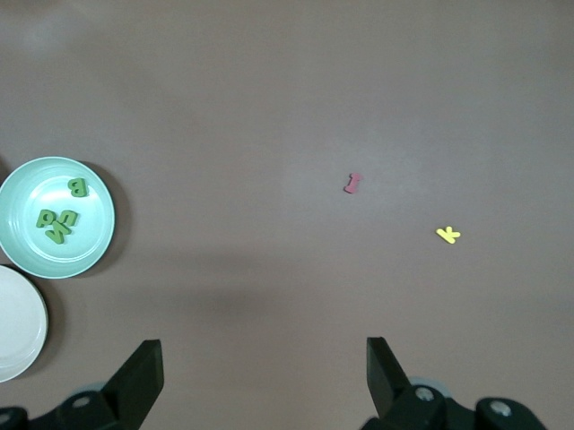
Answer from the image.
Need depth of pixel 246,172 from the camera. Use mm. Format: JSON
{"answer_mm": 573}
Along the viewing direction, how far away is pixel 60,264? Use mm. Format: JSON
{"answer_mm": 570}
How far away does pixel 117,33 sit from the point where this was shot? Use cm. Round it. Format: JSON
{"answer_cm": 57}
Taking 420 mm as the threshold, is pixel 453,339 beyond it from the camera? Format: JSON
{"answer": true}
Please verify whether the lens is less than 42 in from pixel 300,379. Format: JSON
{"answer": true}
